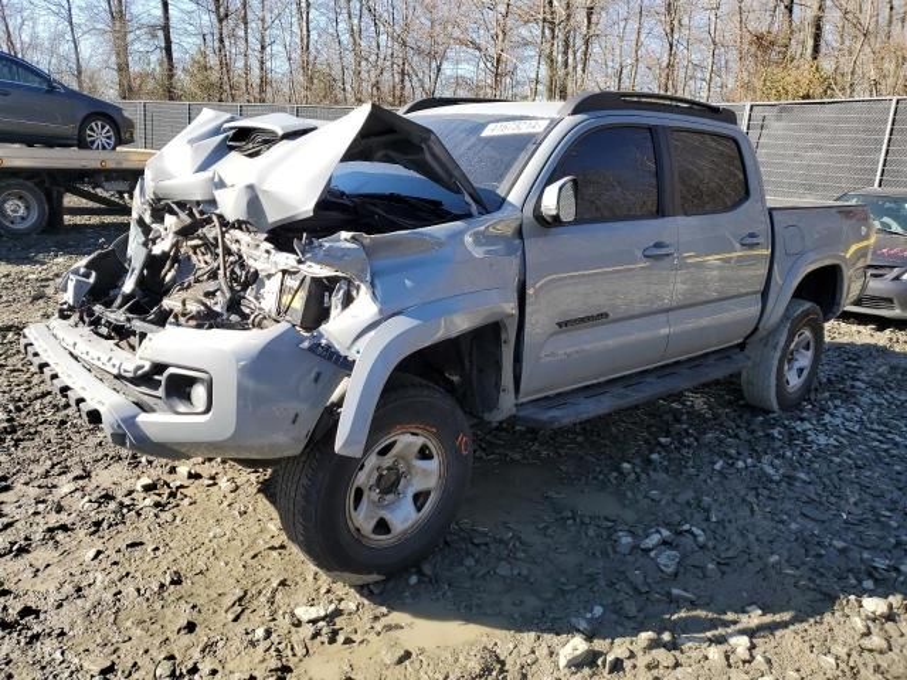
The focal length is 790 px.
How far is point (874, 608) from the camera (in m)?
3.436
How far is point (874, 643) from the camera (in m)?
3.199
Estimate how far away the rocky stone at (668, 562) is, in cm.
371.1
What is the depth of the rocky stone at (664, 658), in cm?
305.1
